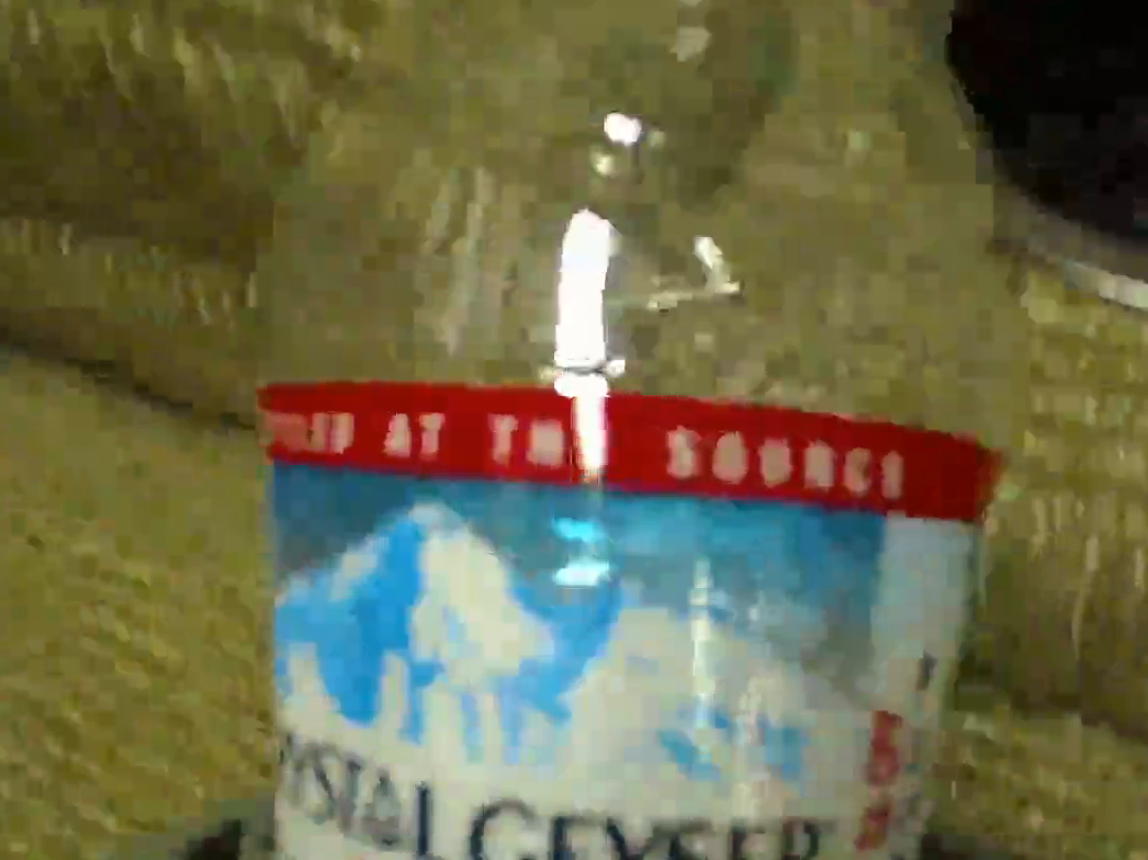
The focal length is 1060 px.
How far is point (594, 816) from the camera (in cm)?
7.0
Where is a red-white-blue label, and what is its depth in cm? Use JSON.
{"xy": [614, 655], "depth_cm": 7.0}
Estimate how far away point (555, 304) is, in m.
0.08
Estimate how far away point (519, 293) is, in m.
0.08
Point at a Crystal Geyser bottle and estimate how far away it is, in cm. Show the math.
Position in the image: (633, 284)
Endpoints: (276, 644), (958, 644)
Apparent size = 958 - 276 = 682 px
Actual size: about 5.3 cm
Depth = focal length * actual size / apparent size = 1060 * 5.3 / 682 = 8.2 cm
